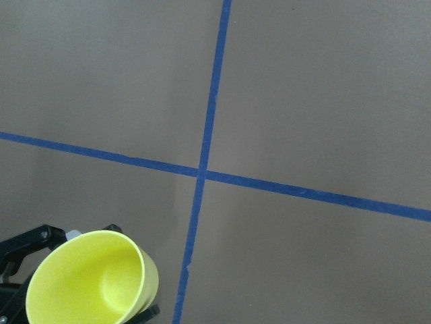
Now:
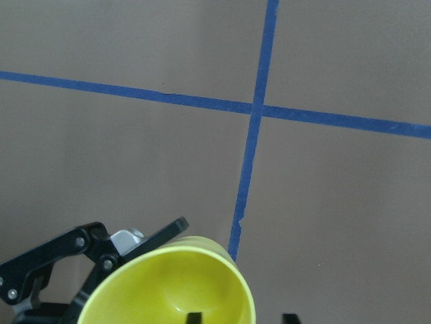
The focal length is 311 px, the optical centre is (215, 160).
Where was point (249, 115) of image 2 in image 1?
[195, 178]
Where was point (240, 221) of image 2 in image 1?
[187, 266]
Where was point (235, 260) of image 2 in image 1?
[183, 300]
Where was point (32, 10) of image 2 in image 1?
[25, 82]
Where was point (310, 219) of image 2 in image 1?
[243, 265]
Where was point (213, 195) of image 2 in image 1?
[166, 243]
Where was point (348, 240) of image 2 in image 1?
[272, 283]
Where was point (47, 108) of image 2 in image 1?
[31, 164]
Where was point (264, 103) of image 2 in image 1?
[207, 169]
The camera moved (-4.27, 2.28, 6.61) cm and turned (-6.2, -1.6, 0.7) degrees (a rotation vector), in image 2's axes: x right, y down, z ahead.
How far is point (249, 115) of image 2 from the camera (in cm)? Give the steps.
In image 1: (195, 178)
Lens distortion: small
Without the rotation = (195, 178) rotated by (6.2, 1.6, -0.7) degrees = (204, 144)
Disparity in x = 204 - 249 = -45 px
Pixels from centre = 204 - 215 = -11 px
Depth = (focal length * move right - pixels from centre * move ahead) / disparity = (311 * (-4.27) - (-11) * 6.61) / (-45) = (-1327.97 - (-72.71)) / (-45) = -1255.26 / (-45) = 27.9 cm
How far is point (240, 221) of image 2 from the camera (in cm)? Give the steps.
In image 1: (187, 266)
Lens distortion: small
Without the rotation = (187, 266) rotated by (6.2, 1.6, -0.7) degrees = (198, 230)
Disparity in x = 198 - 240 = -42 px
Pixels from centre = 198 - 215 = -17 px
Depth = (focal length * move right - pixels from centre * move ahead) / disparity = (311 * (-4.27) - (-17) * 6.61) / (-42) = (-1327.97 - (-112.37)) / (-42) = -1215.6 / (-42) = 28.9 cm
